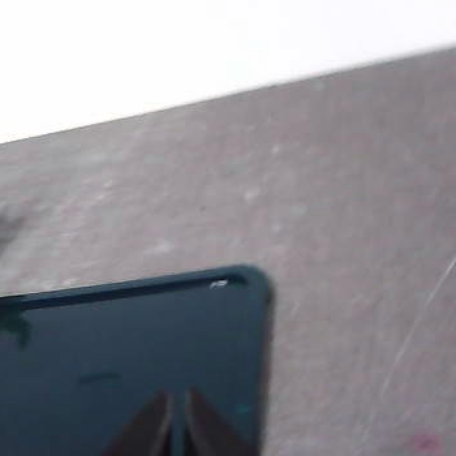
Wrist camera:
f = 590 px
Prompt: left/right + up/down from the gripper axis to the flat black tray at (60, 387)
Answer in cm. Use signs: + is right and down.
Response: -7, 11

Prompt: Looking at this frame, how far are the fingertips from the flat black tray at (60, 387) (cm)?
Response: 23

